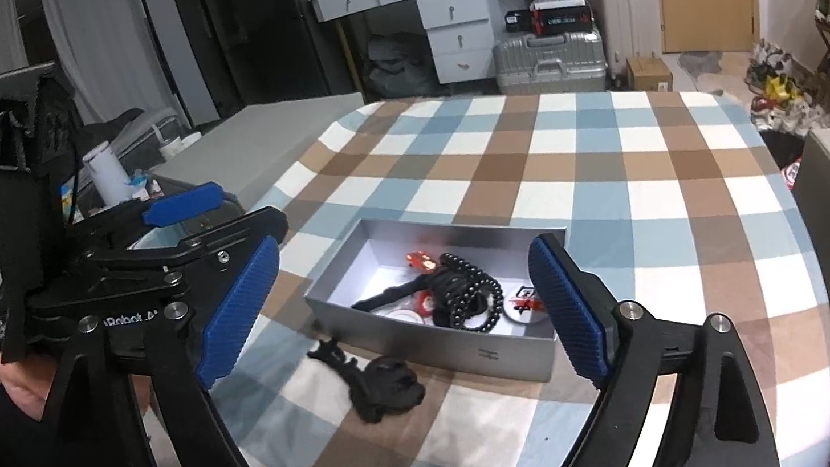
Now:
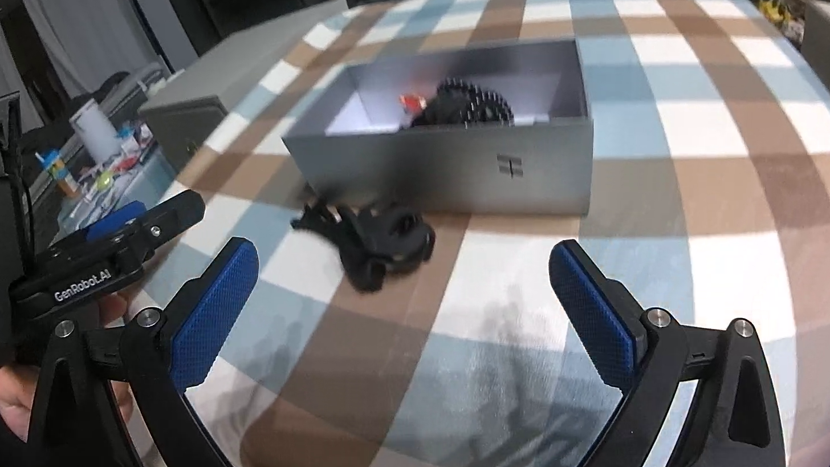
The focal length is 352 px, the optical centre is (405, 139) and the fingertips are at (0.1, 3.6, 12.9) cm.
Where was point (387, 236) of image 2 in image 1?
[388, 391]
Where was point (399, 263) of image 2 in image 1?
[397, 408]
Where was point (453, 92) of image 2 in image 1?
[451, 270]
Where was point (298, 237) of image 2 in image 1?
[313, 365]
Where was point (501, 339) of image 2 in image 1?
out of view
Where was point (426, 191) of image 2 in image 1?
[421, 354]
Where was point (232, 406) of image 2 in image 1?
out of view
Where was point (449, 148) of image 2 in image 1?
[441, 339]
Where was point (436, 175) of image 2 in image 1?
[429, 349]
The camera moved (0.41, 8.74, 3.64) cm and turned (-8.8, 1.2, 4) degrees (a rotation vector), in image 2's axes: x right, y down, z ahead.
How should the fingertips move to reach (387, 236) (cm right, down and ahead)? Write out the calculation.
In image 1: (388, 391)
Lens distortion: too large to triangulate
Depth by eye ≈ 17.2 cm
Right of the camera = (x − centre x) × depth ÷ focal length = (387 − 405) × 17.2 ÷ 352 = -0.9 cm
Down from the camera = (y − centre y) × depth ÷ focal length = (236 − 139) × 17.2 ÷ 352 = 4.7 cm
Offset = (right, down, depth) − fingertips = (-0.9, 4.7, 17.2) − (0.1, 3.6, 12.9) = (-1.0, 1.1, 4.3) cm
Between the fingers? no
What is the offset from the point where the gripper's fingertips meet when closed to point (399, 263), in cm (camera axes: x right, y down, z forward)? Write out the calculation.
In image 1: (397, 408)
Lens distortion: too large to triangulate
Depth by eye ≈ 17.1 cm
Right of the camera ≈ -0.3 cm
Down from the camera ≈ 6.3 cm
Offset = (right, down, depth) − fingertips = (-0.3, 6.3, 17.1) − (0.1, 3.6, 12.9) = (-0.4, 2.7, 4.2) cm
Between the fingers? no
